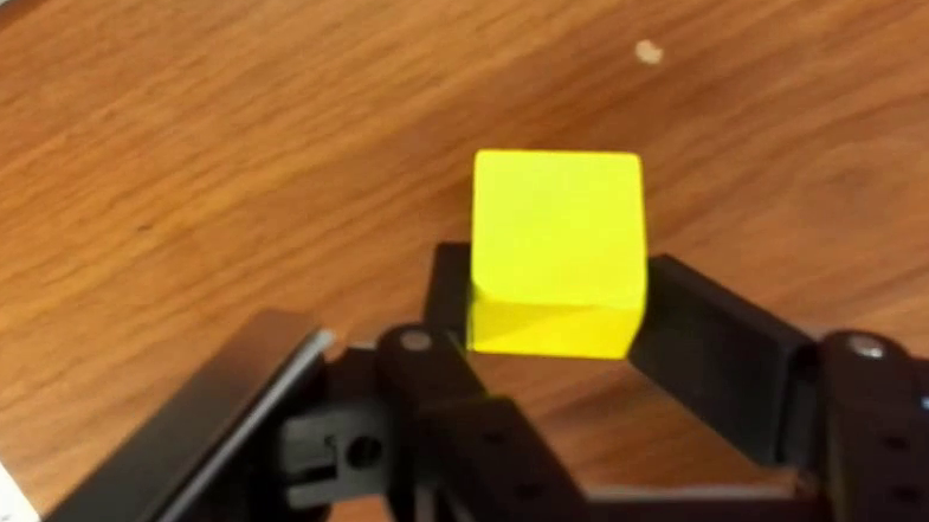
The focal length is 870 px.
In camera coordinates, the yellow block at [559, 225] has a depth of 149 millimeters.
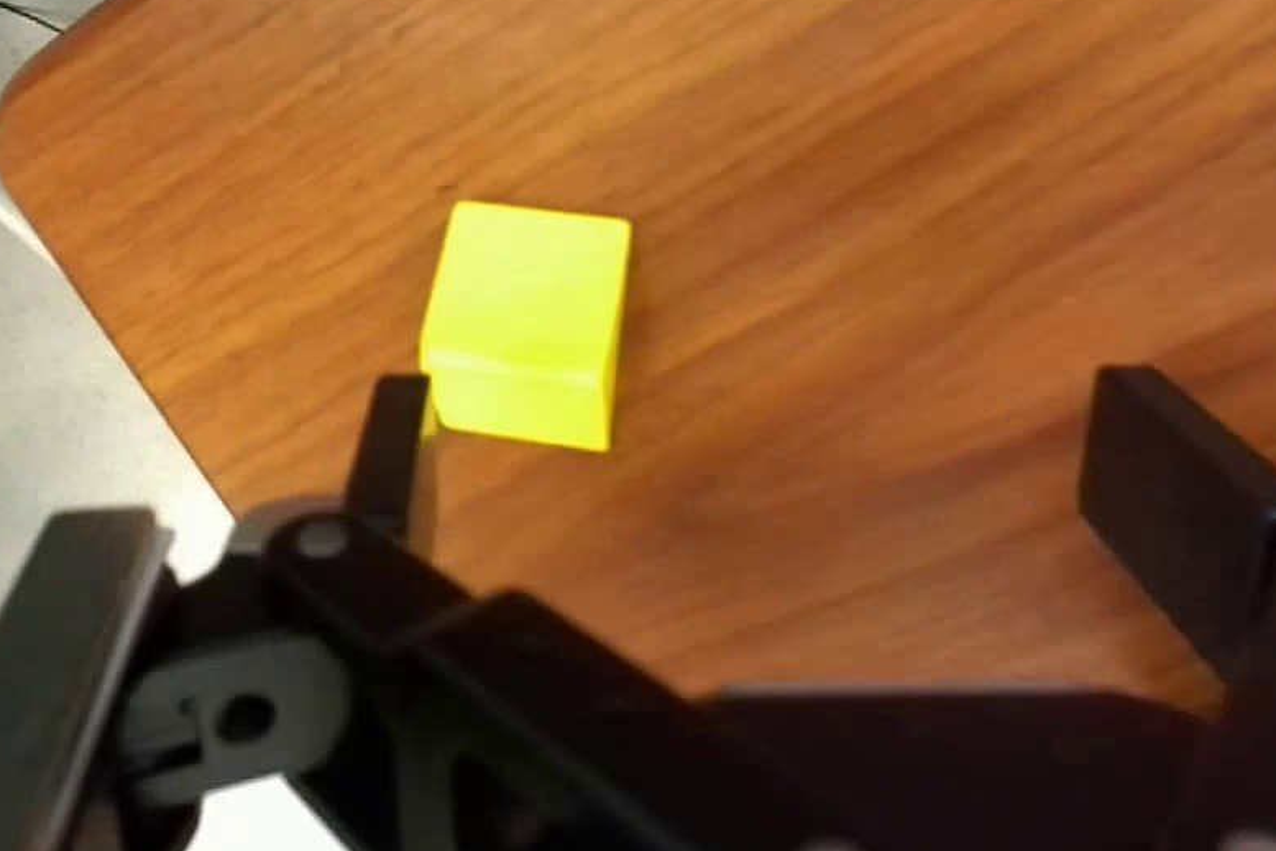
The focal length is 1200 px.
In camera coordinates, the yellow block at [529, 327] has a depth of 184 millimeters.
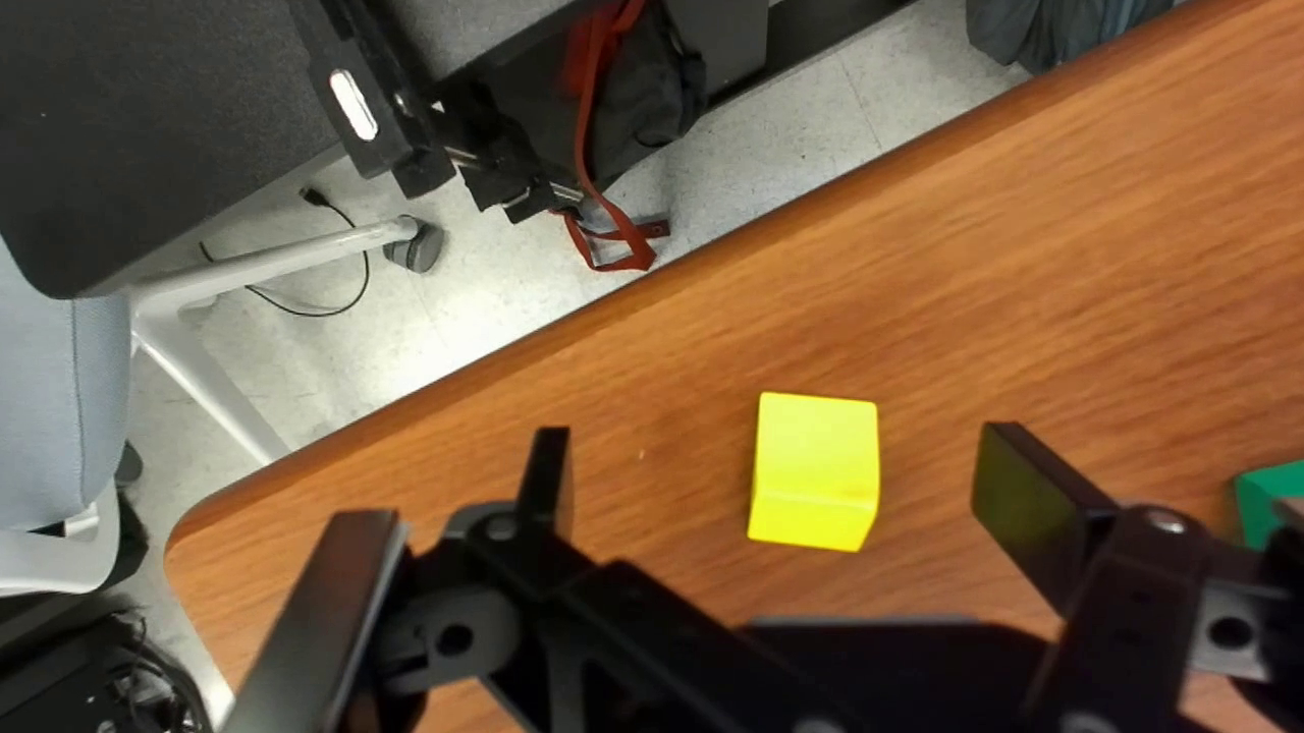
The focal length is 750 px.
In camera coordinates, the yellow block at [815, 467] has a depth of 181 millimeters.
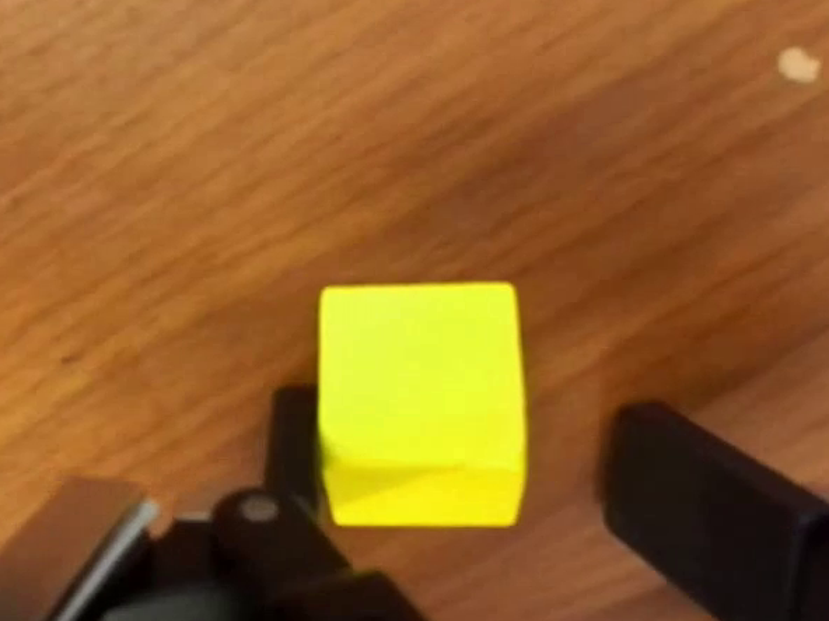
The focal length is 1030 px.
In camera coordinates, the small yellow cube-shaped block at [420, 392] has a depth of 147 millimeters.
